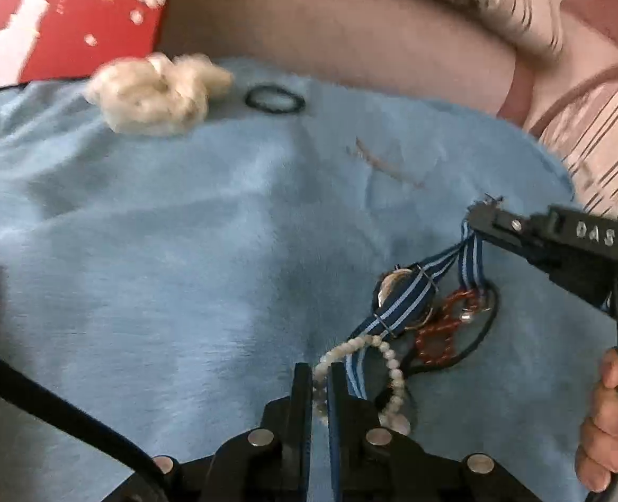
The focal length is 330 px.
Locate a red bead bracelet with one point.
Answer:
(439, 331)

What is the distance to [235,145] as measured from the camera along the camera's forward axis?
235 mm

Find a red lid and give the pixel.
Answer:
[79, 3]

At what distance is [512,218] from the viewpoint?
164mm

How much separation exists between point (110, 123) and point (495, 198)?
0.380m

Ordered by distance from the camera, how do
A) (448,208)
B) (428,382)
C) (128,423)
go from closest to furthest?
(128,423) → (428,382) → (448,208)

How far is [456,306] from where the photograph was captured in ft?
0.700

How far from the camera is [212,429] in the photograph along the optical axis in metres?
0.126

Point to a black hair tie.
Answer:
(275,101)

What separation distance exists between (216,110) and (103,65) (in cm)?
15.0

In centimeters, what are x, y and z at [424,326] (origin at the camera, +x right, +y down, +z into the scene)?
(7.4, 4.7, 19.5)

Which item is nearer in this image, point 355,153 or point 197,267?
point 197,267

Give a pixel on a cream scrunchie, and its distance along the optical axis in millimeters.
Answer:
(153, 93), 217 millimeters

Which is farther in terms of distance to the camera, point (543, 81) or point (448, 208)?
point (543, 81)

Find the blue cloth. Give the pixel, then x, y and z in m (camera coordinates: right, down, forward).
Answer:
(164,262), at (-0.076, 0.005, 0.161)

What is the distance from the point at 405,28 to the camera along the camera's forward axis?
0.368 metres

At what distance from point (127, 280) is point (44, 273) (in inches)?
2.05

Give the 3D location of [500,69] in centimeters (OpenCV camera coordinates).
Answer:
(31.6, -32.0, 42.0)

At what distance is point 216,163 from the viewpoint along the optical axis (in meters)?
0.218

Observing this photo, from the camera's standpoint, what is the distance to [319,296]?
0.595ft

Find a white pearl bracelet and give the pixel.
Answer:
[392,358]

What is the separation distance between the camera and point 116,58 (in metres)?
0.248

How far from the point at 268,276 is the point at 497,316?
18.4cm
